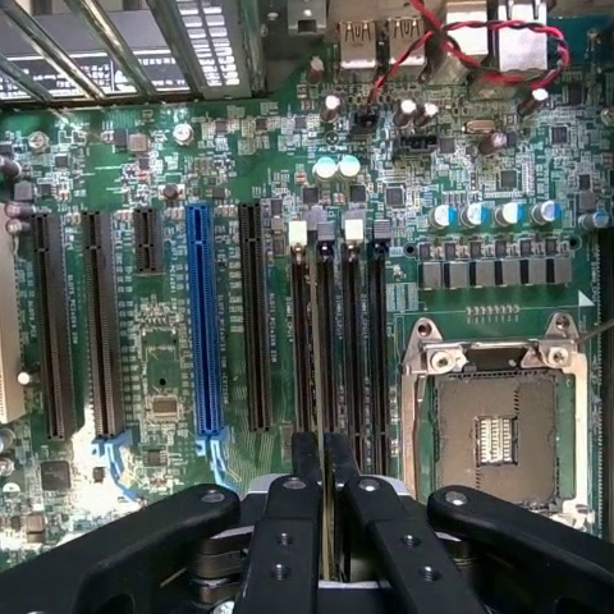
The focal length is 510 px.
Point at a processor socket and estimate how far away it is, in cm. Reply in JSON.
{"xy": [499, 429], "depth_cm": 20.6}
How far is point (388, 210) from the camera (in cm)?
20.2
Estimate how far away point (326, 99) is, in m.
0.188
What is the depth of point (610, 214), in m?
0.201
